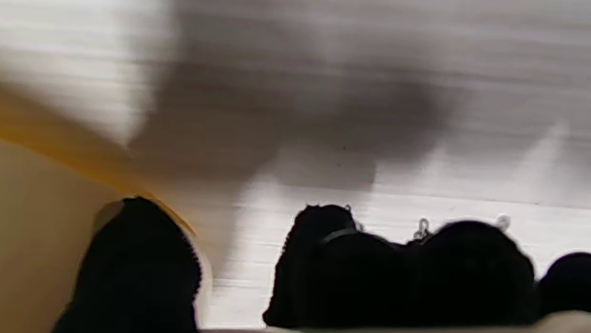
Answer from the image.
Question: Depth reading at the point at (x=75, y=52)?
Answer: The depth is 109 mm.

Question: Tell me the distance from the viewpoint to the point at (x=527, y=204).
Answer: 128 mm, roughly.

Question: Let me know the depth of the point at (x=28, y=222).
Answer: Its depth is about 119 mm.

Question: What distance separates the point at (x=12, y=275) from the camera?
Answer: That's 114 mm.

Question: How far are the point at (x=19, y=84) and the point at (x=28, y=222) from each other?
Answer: Just about 28 mm.

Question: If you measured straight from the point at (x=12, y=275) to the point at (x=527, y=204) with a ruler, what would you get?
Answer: Somewhere around 118 mm.

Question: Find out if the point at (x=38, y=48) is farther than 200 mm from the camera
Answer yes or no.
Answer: no

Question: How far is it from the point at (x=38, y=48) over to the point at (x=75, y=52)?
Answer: About 7 mm, straight-line.

